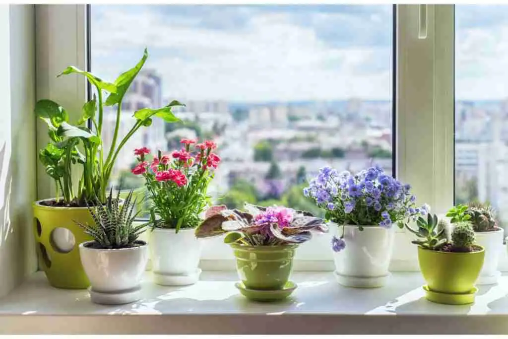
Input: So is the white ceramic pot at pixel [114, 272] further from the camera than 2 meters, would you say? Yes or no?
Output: No
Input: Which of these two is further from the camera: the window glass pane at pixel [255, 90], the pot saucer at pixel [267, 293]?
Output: The window glass pane is the more distant one.
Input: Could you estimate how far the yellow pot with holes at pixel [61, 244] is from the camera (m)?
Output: The depth is 1.78 meters.
